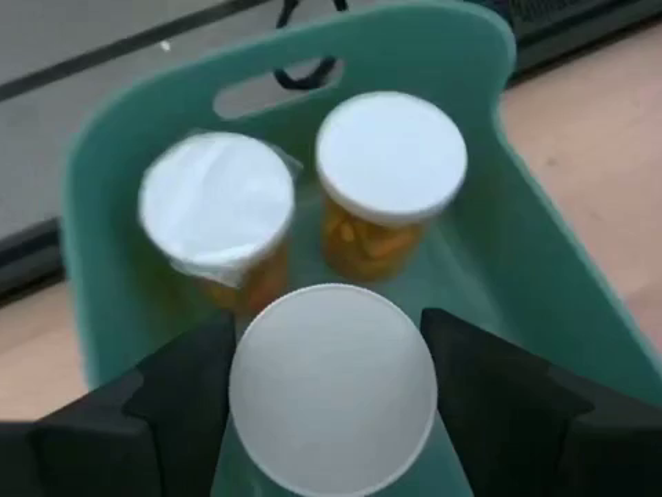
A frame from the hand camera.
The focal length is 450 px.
Distance of the round white cap @ (x=218, y=184) relative to the teal bin @ (x=502, y=269) (inches)?
4.5 inches
width check, the round white cap @ (x=218, y=184) vs 3.9 inches: is it wider
Write 1 for yes and 0 for no.
0
